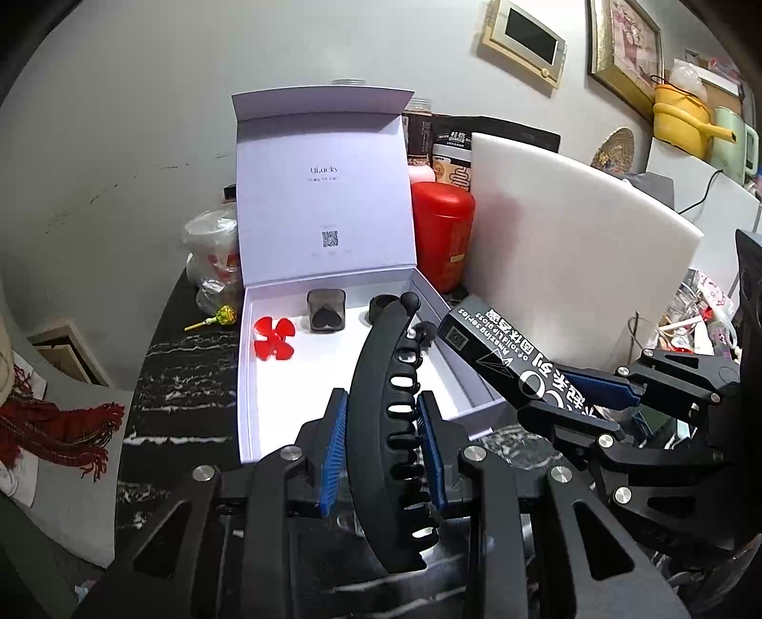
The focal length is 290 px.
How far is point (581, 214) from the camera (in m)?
0.25
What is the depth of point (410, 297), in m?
0.14
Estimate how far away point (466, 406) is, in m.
0.29
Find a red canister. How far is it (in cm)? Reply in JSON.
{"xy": [443, 209], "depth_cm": 35.3}
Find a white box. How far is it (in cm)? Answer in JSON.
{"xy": [321, 164], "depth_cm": 32.4}
